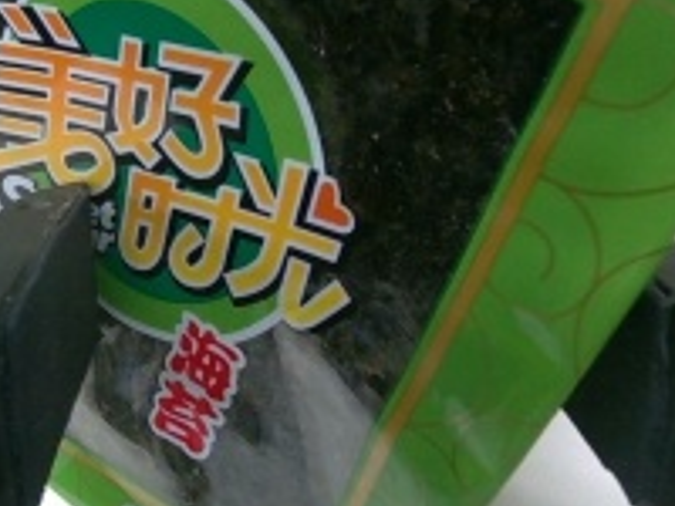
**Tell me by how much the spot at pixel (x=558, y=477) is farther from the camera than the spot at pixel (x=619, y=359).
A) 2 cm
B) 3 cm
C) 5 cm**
C

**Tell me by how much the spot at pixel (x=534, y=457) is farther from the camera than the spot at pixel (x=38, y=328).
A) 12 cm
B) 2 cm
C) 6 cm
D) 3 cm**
C

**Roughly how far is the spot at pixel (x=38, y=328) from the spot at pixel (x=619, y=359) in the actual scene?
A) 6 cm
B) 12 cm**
A

